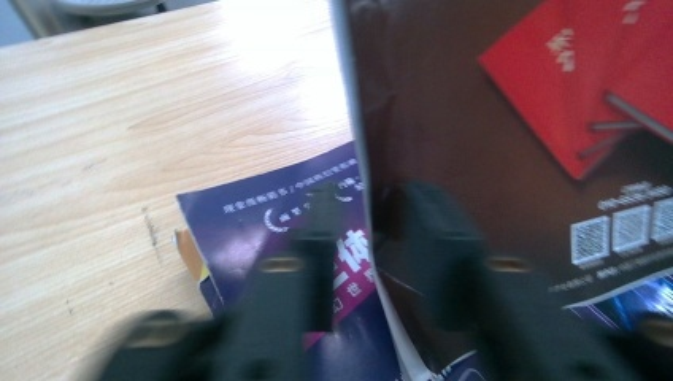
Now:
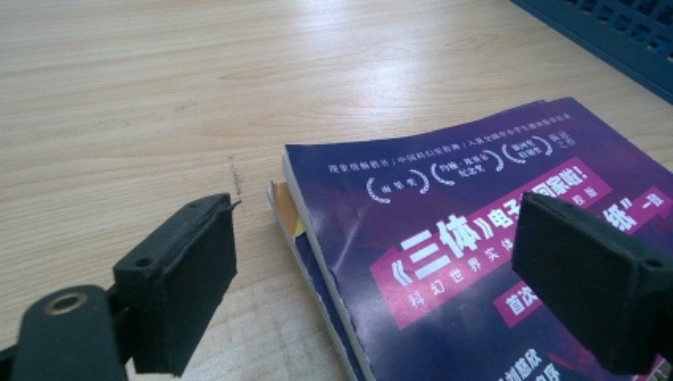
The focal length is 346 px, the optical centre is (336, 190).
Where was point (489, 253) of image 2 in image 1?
hidden
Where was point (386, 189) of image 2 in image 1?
[284, 218]
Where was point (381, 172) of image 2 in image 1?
[279, 201]
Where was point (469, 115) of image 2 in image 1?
hidden
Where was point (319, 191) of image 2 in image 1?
[215, 234]
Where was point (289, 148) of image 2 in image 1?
[181, 197]
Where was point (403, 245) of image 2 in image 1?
hidden
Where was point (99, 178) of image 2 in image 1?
[2, 257]
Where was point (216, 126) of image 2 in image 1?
[127, 179]
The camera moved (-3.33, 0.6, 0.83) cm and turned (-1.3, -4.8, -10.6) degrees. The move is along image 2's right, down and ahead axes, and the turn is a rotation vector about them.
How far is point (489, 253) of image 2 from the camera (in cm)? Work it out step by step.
In image 1: hidden, so can't triangulate
Estimated depth ≈ 13.6 cm
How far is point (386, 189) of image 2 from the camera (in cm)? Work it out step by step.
In image 1: (284, 218)
Lens distortion: small
Without the rotation = (284, 218) rotated by (1.3, 4.8, 10.6) degrees = (310, 203)
Disparity in x = 310 - 386 = -76 px
Pixels from centre = 310 - 336 = -26 px
Depth = (focal length * move right - pixels from centre * move ahead) / disparity = (346 * (-3.33) - (-26) * 0.83) / (-76) = (-1152.18 - (-21.58)) / (-76) = -1130.6 / (-76) = 14.9 cm
